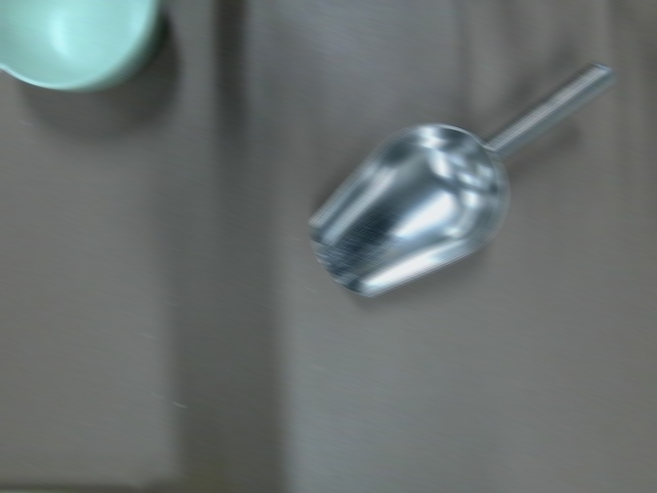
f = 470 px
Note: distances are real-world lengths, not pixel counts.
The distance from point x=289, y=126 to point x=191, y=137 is eighty millimetres.
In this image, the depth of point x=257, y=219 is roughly three hundred eighty-three millimetres.
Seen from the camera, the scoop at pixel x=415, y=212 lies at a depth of three hundred sixty millimetres.
